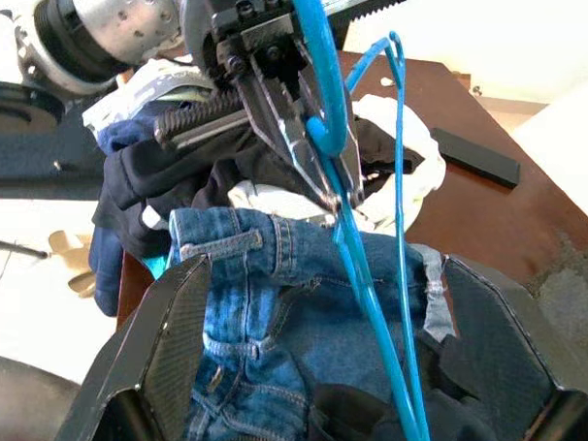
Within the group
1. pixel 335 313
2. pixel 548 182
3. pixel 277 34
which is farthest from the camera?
pixel 548 182

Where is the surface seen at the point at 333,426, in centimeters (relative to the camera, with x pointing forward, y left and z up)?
(24.4, -2.4, -12.8)

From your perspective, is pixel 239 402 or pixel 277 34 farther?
pixel 239 402

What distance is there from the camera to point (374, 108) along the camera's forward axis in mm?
439

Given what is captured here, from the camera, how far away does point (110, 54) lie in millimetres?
245

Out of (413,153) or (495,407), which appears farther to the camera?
(413,153)

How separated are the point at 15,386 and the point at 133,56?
14.97 inches

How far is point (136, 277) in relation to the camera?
37.4 centimetres

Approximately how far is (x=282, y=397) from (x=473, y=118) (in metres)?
0.63

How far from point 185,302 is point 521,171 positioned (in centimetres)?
64.3

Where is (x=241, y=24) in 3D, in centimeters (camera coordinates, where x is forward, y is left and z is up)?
(14.3, 1.9, 7.2)

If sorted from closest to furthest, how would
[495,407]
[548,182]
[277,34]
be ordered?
[495,407]
[277,34]
[548,182]

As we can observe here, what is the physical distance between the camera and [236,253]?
0.26 meters

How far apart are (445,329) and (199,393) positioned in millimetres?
207

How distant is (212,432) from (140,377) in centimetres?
22.4

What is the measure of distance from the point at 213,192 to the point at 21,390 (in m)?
0.32

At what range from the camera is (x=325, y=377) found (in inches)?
11.44

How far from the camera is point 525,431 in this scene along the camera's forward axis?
0.248 ft

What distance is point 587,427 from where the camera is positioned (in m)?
0.06

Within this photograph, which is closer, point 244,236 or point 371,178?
point 244,236

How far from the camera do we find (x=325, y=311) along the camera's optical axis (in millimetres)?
312

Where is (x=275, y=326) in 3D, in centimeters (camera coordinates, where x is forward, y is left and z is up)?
(29.3, 1.4, -7.9)

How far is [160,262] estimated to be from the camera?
1.150 feet
